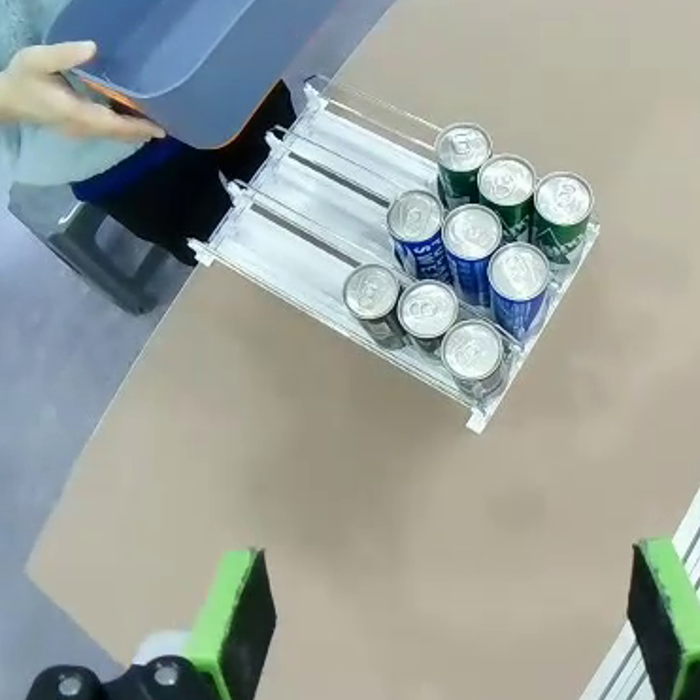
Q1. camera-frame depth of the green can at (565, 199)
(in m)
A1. 0.571 metres

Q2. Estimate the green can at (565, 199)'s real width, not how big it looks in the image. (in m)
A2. 0.046 metres

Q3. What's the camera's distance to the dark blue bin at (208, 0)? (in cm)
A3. 55.3 centimetres

